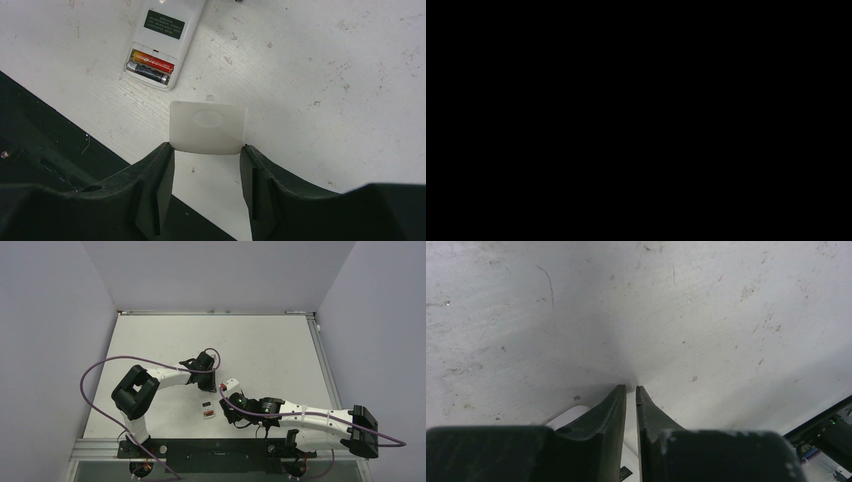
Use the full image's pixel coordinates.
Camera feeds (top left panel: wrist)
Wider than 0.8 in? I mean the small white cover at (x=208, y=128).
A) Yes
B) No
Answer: A
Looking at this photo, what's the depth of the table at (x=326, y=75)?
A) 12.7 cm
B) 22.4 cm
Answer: B
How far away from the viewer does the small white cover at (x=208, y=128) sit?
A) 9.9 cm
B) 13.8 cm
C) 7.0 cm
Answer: B
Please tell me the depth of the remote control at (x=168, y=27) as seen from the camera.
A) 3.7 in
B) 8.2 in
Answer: B
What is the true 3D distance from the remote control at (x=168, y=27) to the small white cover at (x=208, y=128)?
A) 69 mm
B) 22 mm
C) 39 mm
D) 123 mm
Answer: D
